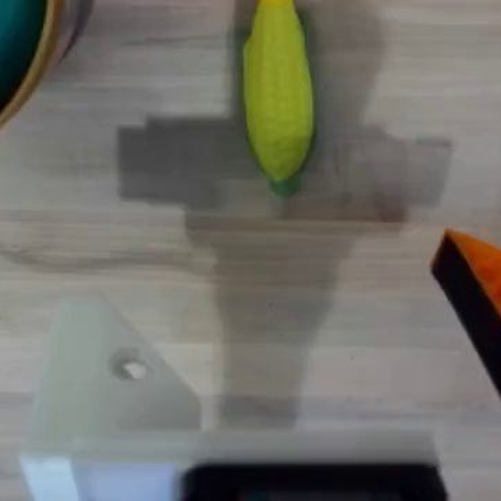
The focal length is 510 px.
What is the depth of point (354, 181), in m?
0.29
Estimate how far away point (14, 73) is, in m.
0.20
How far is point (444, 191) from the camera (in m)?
0.29
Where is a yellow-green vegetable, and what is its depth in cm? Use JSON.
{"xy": [279, 91], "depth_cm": 23.6}
